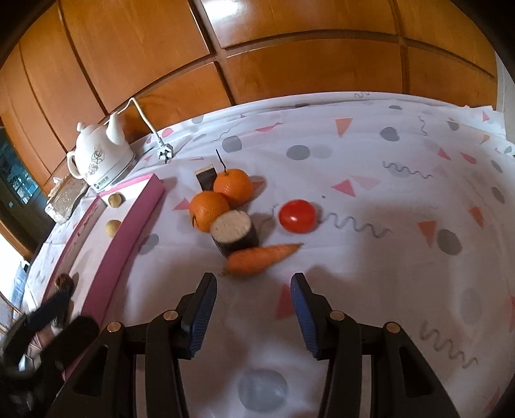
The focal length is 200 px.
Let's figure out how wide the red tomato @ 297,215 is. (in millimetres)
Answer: 30 millimeters.
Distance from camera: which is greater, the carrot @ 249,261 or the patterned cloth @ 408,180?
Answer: The patterned cloth.
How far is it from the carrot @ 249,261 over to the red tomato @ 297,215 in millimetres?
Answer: 52 millimeters.
